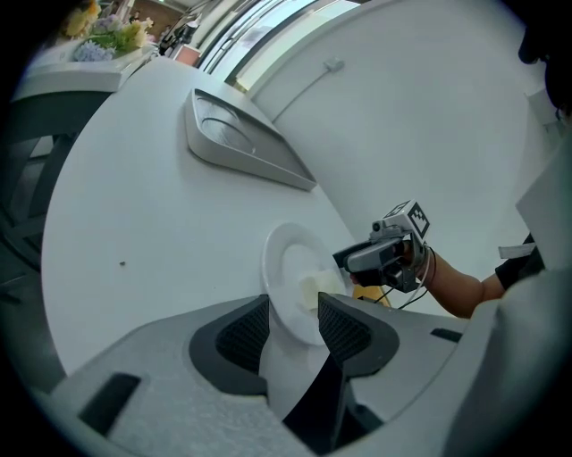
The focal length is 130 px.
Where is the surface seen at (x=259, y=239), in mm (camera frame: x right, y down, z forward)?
(-31, 13, 147)

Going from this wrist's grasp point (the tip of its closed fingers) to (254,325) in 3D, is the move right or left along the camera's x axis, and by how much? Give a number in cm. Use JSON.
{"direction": "left", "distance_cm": 3.3}

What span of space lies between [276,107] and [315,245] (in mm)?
877

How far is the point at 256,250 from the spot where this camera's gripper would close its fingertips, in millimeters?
57

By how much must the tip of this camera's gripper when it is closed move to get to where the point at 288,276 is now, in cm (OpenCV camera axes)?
(-0.8, 0.0, 3.4)

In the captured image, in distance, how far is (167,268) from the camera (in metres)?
0.071

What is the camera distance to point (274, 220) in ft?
0.603

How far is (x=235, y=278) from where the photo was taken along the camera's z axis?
0.104 m

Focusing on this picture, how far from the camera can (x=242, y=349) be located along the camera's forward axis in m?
0.069

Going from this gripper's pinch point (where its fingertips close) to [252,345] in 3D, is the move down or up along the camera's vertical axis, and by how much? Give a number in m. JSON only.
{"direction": "down", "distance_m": 0.036}

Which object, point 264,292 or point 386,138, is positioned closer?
point 264,292

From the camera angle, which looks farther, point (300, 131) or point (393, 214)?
point (300, 131)

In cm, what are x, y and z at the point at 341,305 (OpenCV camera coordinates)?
(3.9, 5.6, 8.7)

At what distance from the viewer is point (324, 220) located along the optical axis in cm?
33.3

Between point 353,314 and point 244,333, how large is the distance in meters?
0.071

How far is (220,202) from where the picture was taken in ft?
0.431

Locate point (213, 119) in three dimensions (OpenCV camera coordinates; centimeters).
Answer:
(-11.9, -17.4, 16.4)

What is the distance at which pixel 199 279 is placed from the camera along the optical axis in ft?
0.275

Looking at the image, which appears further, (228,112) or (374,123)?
(374,123)

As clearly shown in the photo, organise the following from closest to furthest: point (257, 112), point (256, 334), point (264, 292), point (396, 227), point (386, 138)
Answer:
point (256, 334) < point (264, 292) < point (396, 227) < point (386, 138) < point (257, 112)

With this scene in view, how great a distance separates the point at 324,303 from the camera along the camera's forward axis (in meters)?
0.100

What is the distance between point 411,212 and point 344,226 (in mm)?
292

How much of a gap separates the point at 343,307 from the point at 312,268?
0.331 ft

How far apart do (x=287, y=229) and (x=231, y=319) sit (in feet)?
0.398

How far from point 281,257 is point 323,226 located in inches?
7.38

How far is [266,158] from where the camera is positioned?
24.1 centimetres

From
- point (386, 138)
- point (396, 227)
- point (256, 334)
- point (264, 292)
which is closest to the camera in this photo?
point (256, 334)
